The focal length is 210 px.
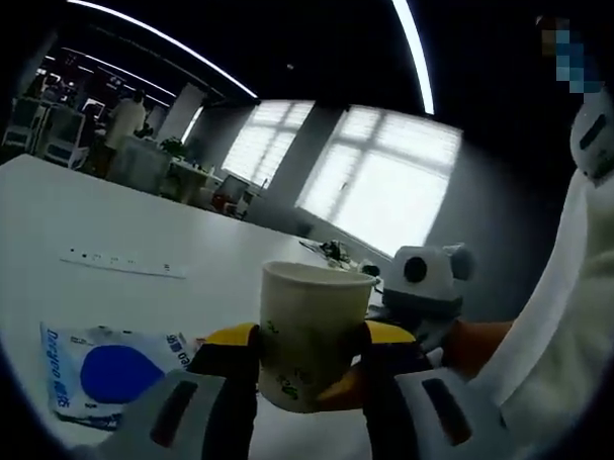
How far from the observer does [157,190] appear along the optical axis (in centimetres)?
121.2

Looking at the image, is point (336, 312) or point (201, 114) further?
point (201, 114)

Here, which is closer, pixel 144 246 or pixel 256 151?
pixel 144 246

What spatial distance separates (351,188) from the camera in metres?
2.603

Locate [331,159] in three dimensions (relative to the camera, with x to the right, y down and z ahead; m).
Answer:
(0.336, -0.987, 2.852)

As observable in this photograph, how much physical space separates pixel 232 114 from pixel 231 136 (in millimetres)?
845

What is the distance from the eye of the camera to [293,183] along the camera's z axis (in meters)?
3.029

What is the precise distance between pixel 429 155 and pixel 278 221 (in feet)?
6.263

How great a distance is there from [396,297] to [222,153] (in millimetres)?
5063

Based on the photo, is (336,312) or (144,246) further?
(144,246)

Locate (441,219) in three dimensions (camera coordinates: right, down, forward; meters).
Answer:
(1.422, -0.109, 1.939)

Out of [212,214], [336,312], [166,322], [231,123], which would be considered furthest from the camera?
[231,123]

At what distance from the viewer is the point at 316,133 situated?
118.38 inches

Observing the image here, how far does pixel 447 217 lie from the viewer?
1.902 meters

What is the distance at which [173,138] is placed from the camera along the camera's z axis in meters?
2.841

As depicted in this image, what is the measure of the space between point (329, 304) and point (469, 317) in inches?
92.04

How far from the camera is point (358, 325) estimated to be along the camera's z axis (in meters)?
0.093

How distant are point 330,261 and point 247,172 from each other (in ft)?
10.077

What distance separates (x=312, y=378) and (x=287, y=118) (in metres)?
4.060

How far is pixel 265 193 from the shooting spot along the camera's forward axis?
329.3cm

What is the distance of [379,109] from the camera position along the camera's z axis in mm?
2549

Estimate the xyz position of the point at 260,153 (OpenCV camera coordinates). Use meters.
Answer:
(-0.862, -1.420, 3.709)

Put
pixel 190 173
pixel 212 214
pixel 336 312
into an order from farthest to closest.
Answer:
pixel 190 173 > pixel 212 214 > pixel 336 312
